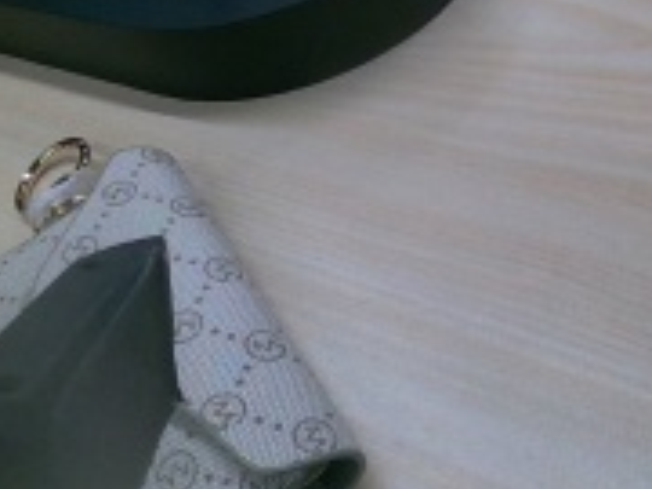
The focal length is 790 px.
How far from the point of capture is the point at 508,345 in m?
0.17

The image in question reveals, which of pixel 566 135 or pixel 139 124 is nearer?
pixel 566 135

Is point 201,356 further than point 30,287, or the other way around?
point 30,287

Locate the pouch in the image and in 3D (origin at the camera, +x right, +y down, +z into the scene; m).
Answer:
(233, 345), at (-0.019, 0.021, 0.163)

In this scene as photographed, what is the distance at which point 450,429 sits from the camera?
0.546 feet

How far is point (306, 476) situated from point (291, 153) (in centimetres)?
10.6

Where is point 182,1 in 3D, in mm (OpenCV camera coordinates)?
(-51, -87, 286)

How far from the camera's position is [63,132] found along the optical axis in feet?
0.87

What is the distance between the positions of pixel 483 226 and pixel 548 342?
0.04 m

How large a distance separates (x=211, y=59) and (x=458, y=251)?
97 millimetres

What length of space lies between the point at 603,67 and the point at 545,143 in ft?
0.10

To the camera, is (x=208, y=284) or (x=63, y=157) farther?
(x=63, y=157)

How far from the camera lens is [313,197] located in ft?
0.71

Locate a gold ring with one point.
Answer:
[48, 175]

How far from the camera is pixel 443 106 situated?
0.727ft

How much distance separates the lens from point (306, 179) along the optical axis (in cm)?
22.0

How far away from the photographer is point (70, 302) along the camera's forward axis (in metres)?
0.08

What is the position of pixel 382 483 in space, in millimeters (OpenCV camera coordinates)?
(12, 50, 164)

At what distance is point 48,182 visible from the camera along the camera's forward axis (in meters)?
0.25
